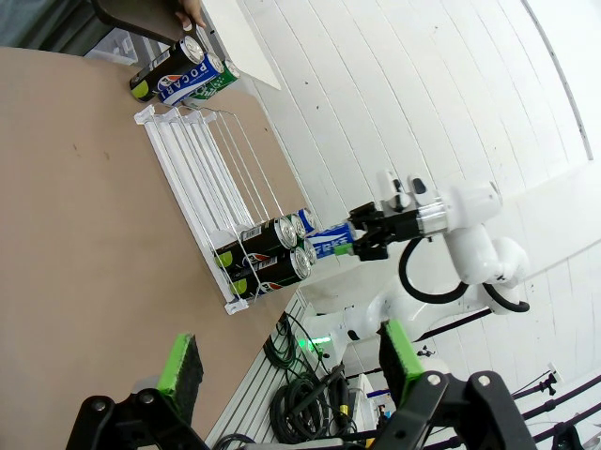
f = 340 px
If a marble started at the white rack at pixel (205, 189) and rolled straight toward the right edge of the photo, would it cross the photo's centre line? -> yes
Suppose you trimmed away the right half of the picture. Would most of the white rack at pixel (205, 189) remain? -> yes
